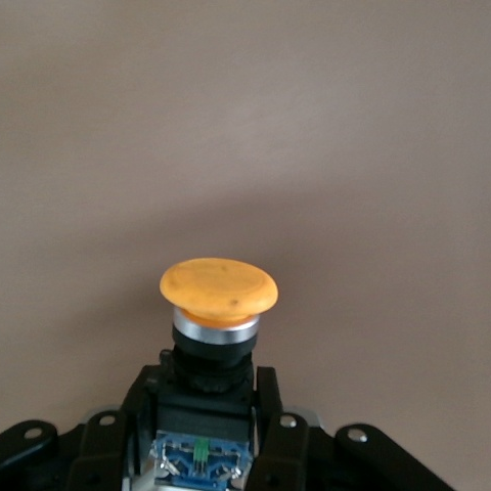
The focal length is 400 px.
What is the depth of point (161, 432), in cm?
13.7
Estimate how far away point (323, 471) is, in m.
0.10
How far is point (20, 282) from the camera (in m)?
0.45
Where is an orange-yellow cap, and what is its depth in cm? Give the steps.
Pixel: (219, 292)
Opposite edges: (162, 293), (277, 293)
Apparent size = 277 - 162 = 115 px
Real size ≈ 3.9 cm
Depth = focal length · real size / apparent size = 400 · 3.9 / 115 = 13.6 cm
